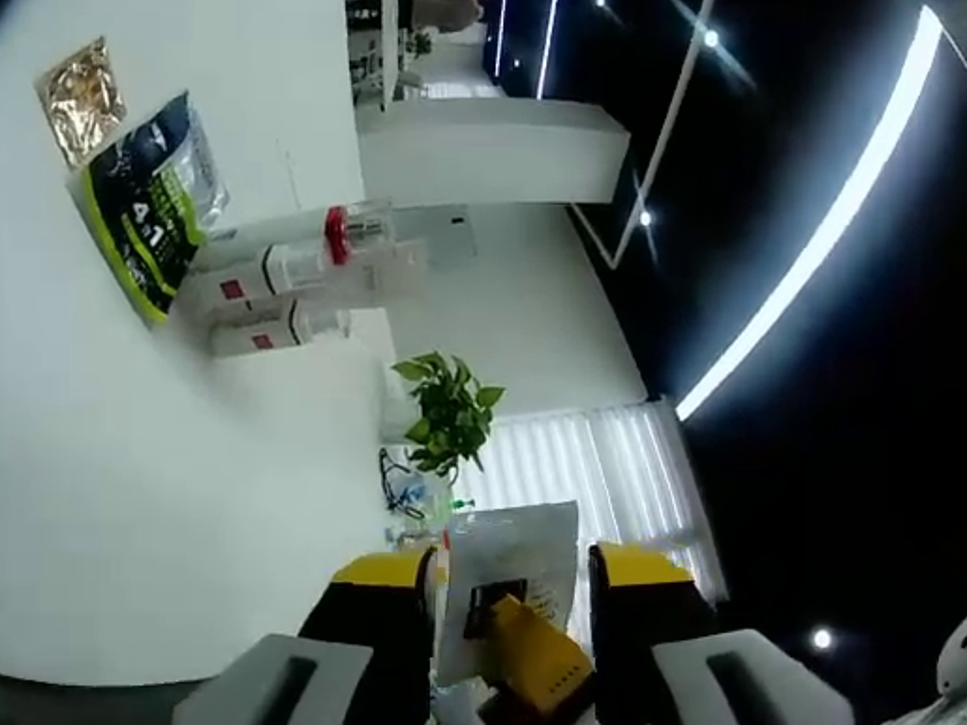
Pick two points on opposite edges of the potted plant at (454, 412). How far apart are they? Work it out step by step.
Actual size ≈ 33.0 cm
Edges: (444, 356), (463, 458)
Apparent size = √((463 - 444)² + (458 - 356)²) = 104 px
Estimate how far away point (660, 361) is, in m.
3.228
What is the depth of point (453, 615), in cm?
10.2
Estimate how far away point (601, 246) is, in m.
3.702
